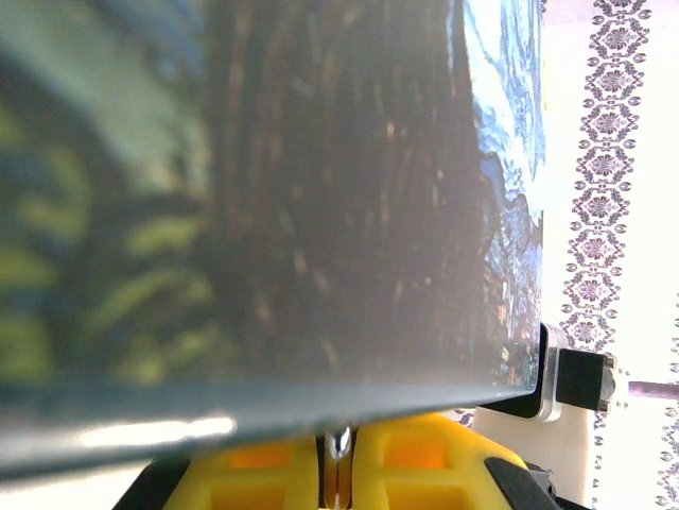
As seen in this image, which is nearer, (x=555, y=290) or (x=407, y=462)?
(x=407, y=462)

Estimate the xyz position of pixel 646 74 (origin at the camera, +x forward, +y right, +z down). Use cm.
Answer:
(57.0, 43.4, -25.3)

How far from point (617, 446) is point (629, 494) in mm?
63

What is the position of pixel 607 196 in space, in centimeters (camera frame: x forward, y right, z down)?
(58.3, 38.8, -8.8)

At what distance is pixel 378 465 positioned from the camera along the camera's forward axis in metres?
0.061

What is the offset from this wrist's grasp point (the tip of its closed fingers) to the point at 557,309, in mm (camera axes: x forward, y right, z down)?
(508, 326, 40)

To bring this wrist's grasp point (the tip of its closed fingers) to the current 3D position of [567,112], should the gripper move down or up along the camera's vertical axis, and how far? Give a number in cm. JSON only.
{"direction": "up", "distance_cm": 24.9}

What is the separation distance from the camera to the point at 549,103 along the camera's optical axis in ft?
2.021

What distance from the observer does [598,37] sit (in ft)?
1.947

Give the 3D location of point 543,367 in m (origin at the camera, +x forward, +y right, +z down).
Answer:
(0.171, 0.087, 0.045)

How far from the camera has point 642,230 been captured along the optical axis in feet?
1.855

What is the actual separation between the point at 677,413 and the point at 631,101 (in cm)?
42.6

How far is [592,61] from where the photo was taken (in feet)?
1.954

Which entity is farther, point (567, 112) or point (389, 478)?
point (567, 112)

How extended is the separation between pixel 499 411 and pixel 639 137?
0.575m

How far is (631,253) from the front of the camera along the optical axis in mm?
569

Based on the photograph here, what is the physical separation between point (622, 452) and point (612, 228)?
307mm

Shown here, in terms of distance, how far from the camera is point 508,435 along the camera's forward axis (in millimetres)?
177

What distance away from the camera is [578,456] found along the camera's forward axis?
0.163 meters

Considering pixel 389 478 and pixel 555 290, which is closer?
pixel 389 478

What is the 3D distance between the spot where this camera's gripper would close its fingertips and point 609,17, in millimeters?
737

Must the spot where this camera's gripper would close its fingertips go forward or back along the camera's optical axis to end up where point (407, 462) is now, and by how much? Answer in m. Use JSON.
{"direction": "back", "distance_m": 0.023}

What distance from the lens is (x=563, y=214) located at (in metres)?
0.603

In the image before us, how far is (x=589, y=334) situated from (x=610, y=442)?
0.150m

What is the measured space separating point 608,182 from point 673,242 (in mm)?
113
